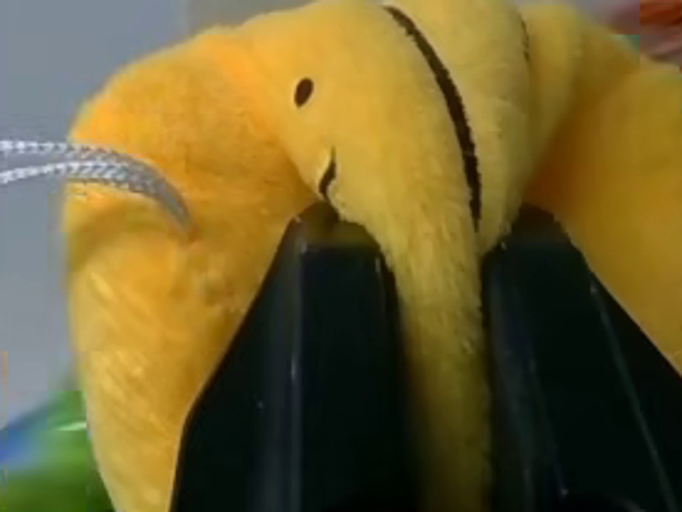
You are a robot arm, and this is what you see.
> Using depth, how far is point (250, 258) from the fuzzy yellow plush toy @ (423, 204)? Roughly is fine.
25 millimeters
> What's the depth to point (134, 221)? Roughly is fine.
103 millimeters
> Point (117, 409) is it farther from camera than the fuzzy yellow plush toy @ (423, 204)?
yes
> From where this photo was taken, how far away is point (641, 248)? Roughly is fine.
99 millimeters
